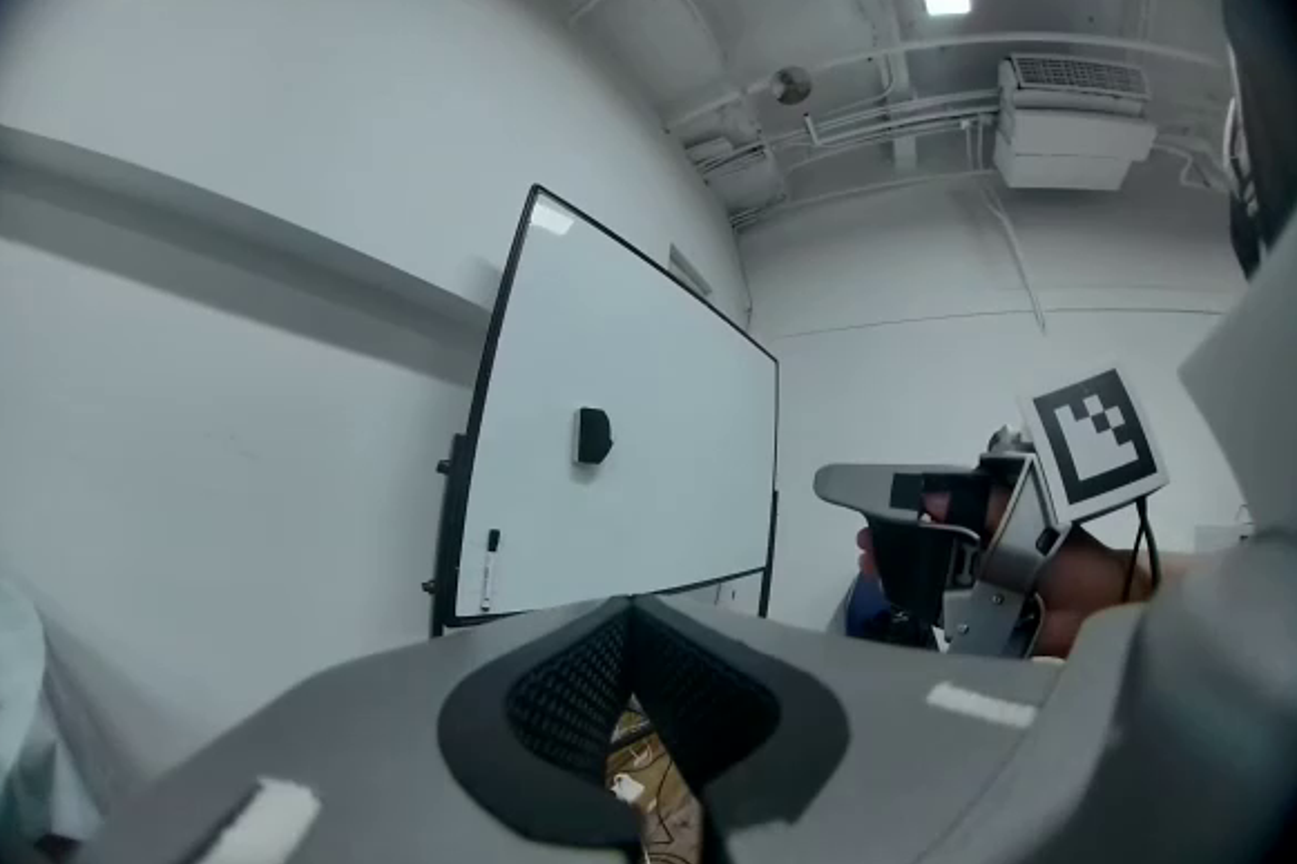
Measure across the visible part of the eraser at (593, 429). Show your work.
True span ≈ 11.7 cm
Endpoints: (593, 407), (593, 465)
Apparent span = 465 − 407 = 58 px
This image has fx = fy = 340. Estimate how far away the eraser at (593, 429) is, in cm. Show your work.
Depth = focal length × true span ÷ apparent span = 340 × 11.7 ÷ 58 = 68.6 cm
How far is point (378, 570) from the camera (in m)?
0.629
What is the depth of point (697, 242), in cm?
172.6
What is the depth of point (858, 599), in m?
1.315
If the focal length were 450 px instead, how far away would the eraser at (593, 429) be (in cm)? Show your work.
Depth = focal length × true span ÷ apparent span = 450 × 11.7 ÷ 58 = 90.8 cm
